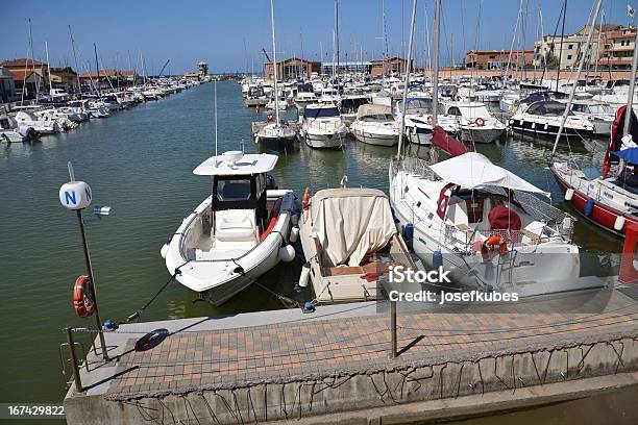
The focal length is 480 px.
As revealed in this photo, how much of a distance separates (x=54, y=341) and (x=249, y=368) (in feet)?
17.9

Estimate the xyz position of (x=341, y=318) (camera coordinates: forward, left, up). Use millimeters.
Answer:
(8391, -395, -1865)

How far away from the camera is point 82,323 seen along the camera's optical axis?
10.6 metres

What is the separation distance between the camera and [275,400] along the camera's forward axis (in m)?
6.68

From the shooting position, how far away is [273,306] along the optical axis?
11008 millimetres

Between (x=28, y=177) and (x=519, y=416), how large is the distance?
28.2m

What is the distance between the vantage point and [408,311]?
862cm

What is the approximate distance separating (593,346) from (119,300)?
1009cm

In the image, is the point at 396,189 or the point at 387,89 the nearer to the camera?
the point at 396,189

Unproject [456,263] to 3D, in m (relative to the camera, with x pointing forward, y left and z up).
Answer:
(10.04, -2.89, -1.07)

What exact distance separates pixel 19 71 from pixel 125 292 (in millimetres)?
85665

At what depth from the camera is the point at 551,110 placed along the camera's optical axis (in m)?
32.6

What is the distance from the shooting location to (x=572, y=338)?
742 centimetres

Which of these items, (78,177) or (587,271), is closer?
(587,271)

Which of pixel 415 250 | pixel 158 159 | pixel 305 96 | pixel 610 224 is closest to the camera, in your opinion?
pixel 415 250

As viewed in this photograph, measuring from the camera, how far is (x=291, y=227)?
13.0 m

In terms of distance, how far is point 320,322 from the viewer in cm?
826

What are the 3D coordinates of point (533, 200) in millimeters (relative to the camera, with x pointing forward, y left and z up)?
(12328, -5549, 311)

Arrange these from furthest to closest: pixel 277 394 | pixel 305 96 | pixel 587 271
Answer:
1. pixel 305 96
2. pixel 587 271
3. pixel 277 394

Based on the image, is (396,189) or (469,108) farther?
(469,108)

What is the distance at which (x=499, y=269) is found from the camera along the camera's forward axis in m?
9.24

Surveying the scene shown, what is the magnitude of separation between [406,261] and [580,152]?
22.9m

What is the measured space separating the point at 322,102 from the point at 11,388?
39.9 metres
